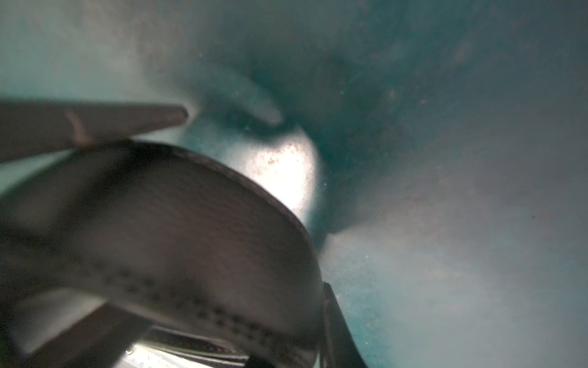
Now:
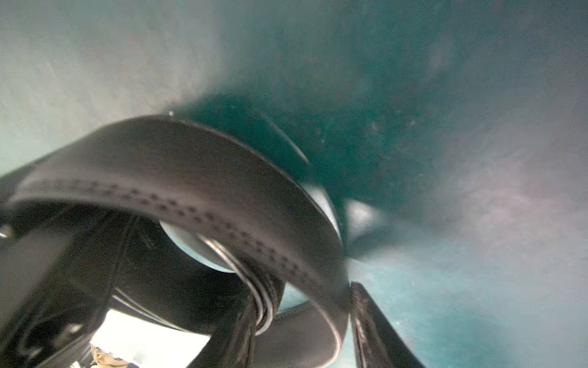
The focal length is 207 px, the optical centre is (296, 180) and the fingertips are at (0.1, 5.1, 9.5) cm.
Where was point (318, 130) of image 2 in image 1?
[342, 79]
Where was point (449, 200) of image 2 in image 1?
[422, 181]
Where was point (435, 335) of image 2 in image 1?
[365, 310]
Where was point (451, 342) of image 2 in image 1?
[375, 318]
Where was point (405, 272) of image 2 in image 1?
[363, 245]
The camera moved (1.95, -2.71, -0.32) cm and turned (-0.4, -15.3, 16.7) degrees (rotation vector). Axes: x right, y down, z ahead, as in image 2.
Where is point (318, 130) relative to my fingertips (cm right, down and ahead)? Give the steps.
In image 1: (342, 79)
Lens distortion: small
Corrected for the turn = (342, 79) rotated by (0.4, 15.3, -16.7) degrees = (369, 51)
Parallax in y = 51 - 130 = -79 px
Pixels from centre = 51 - 180 = -129 px
Depth = (focal length * move down - pixels from centre * move ahead) / parallax = (207 * (-2.71) - (-129) * (-0.32)) / (-79) = (-560.97 - 41.28) / (-79) = -602.25 / (-79) = 7.6 cm
Right of the camera = (x - centre x) * depth / focal length = (318 - 296) * 7.6 / 207 = 0.8 cm
Down from the camera = (y - centre y) * depth / focal length = (130 - 180) * 7.6 / 207 = -1.8 cm
Offset = (right, down, depth) - fingertips = (0.8, -1.8, 7.6) - (0.1, 5.1, 9.5) = (0.7, -6.9, -1.9) cm
If I closed now, would that point be between the fingertips? no
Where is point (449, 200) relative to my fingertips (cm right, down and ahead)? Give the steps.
In image 1: (422, 181)
Lens distortion: small
Corrected for the turn = (422, 181) rotated by (0.4, 15.3, -16.7) degrees = (507, 125)
Parallax in y = 125 - 200 = -75 px
Pixels from centre = 125 - 180 = -55 px
Depth = (focal length * move down - pixels from centre * move ahead) / parallax = (207 * (-2.71) - (-55) * (-0.32)) / (-75) = (-560.97 - 17.6) / (-75) = -578.57 / (-75) = 7.7 cm
Right of the camera = (x - centre x) * depth / focal length = (449 - 296) * 7.7 / 207 = 5.7 cm
Down from the camera = (y - centre y) * depth / focal length = (200 - 180) * 7.7 / 207 = 0.7 cm
Offset = (right, down, depth) - fingertips = (5.7, 0.7, 7.7) - (0.1, 5.1, 9.5) = (5.6, -4.4, -1.8) cm
If I closed now, would that point be between the fingertips? no
